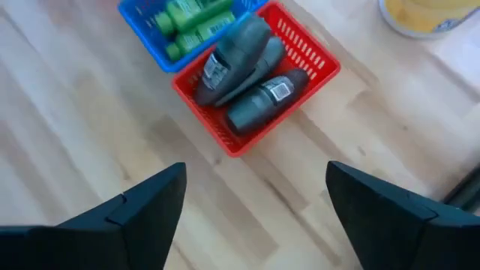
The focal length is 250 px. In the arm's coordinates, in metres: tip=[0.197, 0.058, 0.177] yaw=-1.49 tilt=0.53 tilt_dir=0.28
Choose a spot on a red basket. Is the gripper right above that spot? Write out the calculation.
Red basket: at (307, 56)
Where the gripper would land: (265, 174)
Offset right in the image ~ 0.051 m
Offset up in the image ~ 0.137 m
Image right, in the arm's axes = (cos(yaw), sin(yaw)) = (cos(-1.49), sin(-1.49)) = (0.081, -0.997)
Image up, in the arm's axes = (-sin(yaw), cos(yaw)) = (0.997, 0.081)
Move = offset right * image right + offset up * image up = 0.051 * (0.081, -0.997) + 0.137 * (0.997, 0.081) = (0.141, -0.040) m
Target = tip + move = (0.197, 0.058) + (0.141, -0.040) = (0.338, 0.018) m
Distance to move = sqrt(0.141**2 + (-0.040)**2) = 0.147 m
Lined up (within 0.02 m)? 0.147 >= 0.02, so no
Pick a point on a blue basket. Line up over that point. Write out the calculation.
Blue basket: at (139, 10)
Where the gripper would land: (265, 174)
Offset right in the image ~ -0.155 m
Offset up in the image ~ 0.201 m
Image right, in the arm's axes = (cos(yaw), sin(yaw)) = (cos(-1.49), sin(-1.49)) = (0.081, -0.997)
Image up, in the arm's axes = (-sin(yaw), cos(yaw)) = (0.997, 0.081)
Move = offset right * image right + offset up * image up = -0.155 * (0.081, -0.997) + 0.201 * (0.997, 0.081) = (0.188, 0.171) m
Target = tip + move = (0.197, 0.058) + (0.188, 0.171) = (0.385, 0.229) m
Distance to move = sqrt(0.188**2 + 0.171**2) = 0.254 m
Lined up before moving (within 0.02 m)? 0.254 >= 0.02, so no
